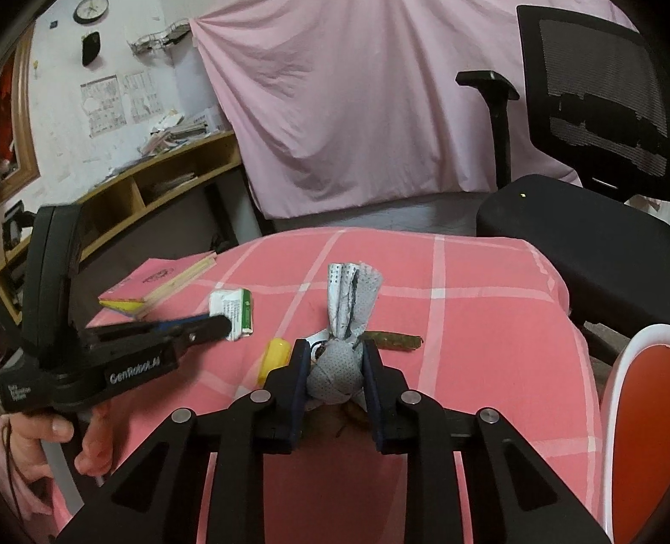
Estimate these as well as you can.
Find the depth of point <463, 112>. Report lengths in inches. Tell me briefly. Looking through the camera, point <463, 112> is about 24.7 in away.
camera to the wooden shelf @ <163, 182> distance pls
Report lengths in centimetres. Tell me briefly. The wooden shelf @ <163, 182> sits 76.2 cm from the camera.
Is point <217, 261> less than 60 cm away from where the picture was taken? Yes.
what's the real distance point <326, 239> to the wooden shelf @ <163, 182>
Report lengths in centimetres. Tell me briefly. distance from point <326, 239> to the wooden shelf @ <163, 182> is roughly 83.3 cm
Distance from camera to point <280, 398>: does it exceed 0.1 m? No.
